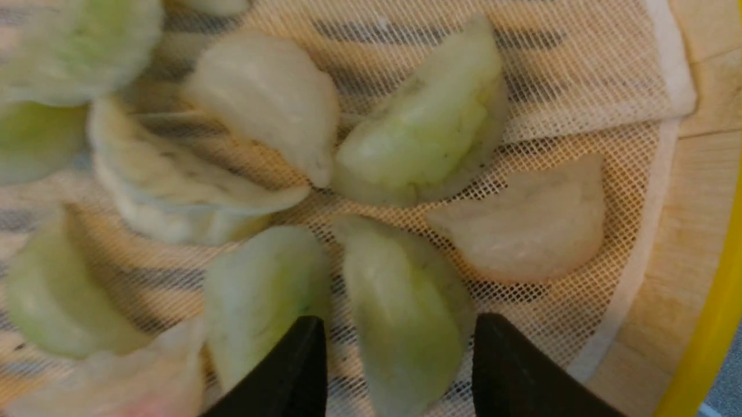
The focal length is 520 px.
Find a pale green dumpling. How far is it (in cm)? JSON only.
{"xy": [399, 289], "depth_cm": 11.5}
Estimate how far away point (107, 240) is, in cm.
13.8
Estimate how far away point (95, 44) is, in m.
0.128
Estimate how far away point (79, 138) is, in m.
0.137
